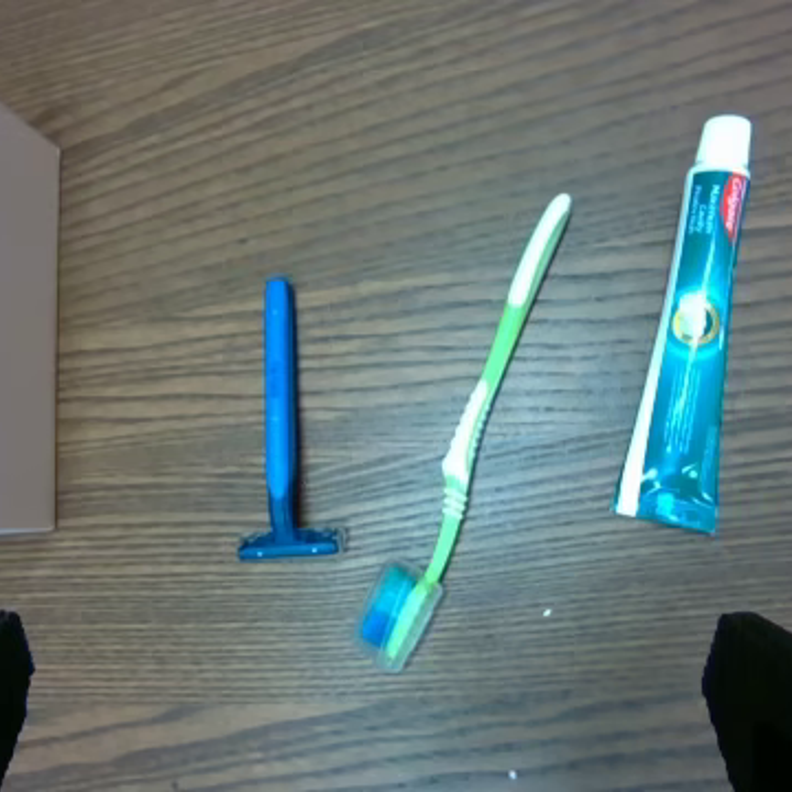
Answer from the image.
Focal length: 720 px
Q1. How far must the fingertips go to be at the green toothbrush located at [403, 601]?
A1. 16.8 centimeters

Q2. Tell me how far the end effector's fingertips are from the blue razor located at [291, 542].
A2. 18.0 centimeters

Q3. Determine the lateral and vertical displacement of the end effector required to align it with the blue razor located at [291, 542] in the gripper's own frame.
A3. 2.6 centimeters left, then 9.4 centimeters down

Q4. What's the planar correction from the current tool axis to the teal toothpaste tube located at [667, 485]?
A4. 10.5 centimeters right, then 5.8 centimeters down

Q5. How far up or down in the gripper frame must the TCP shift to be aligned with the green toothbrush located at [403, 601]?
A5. 10.4 centimeters down

